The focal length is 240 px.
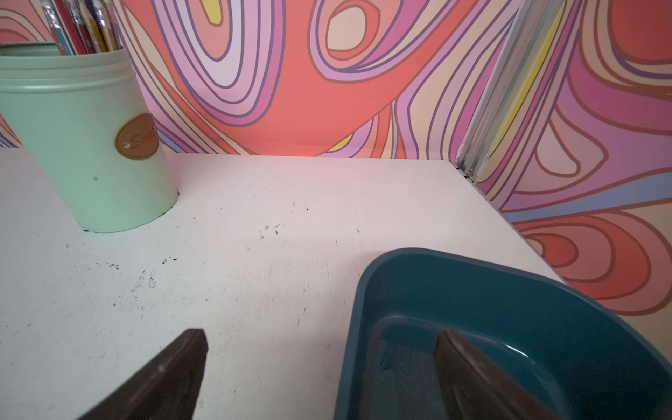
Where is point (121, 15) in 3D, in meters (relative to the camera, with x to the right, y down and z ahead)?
(-0.297, -0.264, 0.343)

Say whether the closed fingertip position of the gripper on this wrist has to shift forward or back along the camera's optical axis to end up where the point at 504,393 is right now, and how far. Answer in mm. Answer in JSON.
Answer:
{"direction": "back", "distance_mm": 31}

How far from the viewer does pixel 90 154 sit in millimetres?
218

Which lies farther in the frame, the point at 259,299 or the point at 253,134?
the point at 253,134

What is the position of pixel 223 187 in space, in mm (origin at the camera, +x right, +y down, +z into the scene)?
(-146, -30, 339)

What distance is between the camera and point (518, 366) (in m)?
0.183

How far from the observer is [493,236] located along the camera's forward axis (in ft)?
0.954

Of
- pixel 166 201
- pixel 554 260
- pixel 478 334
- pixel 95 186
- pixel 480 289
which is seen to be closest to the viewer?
pixel 480 289

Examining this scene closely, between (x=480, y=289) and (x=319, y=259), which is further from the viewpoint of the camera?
(x=319, y=259)

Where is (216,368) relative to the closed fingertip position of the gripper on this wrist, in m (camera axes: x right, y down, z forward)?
(-0.079, 0.056, 0.074)

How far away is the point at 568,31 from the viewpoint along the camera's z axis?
309mm

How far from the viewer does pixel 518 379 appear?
177mm

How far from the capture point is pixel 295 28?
0.355 meters

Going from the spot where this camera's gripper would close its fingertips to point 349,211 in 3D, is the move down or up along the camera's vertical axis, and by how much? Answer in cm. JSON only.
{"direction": "up", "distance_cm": 4.9}

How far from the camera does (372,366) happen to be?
174 millimetres

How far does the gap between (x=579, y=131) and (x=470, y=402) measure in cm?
38.4

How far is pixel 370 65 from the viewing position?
1.266 feet

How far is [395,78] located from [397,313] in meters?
0.355

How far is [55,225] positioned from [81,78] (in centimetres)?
17.3

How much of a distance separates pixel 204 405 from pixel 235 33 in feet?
1.393

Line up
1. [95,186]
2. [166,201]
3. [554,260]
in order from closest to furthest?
[95,186], [166,201], [554,260]

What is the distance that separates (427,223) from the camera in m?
0.305

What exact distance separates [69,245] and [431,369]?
0.363m

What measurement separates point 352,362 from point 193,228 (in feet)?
0.767

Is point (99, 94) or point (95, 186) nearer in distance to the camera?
point (99, 94)

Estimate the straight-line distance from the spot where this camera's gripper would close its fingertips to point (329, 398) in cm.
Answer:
9.4

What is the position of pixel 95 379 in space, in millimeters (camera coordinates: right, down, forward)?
(-157, 108, 160)
